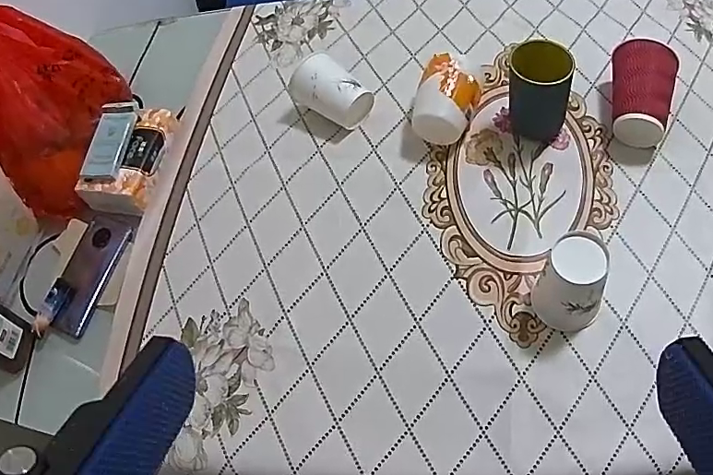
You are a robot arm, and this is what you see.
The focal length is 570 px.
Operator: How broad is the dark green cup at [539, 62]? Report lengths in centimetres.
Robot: around 6.6 centimetres
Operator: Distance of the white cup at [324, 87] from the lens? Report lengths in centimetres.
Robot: around 66.8 centimetres
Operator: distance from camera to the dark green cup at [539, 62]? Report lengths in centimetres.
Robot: around 61.7 centimetres
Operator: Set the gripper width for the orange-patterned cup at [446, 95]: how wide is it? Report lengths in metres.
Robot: around 0.067 metres
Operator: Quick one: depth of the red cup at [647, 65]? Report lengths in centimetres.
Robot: around 62.2 centimetres
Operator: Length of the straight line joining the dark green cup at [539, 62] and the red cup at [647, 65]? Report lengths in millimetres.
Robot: around 133 millimetres
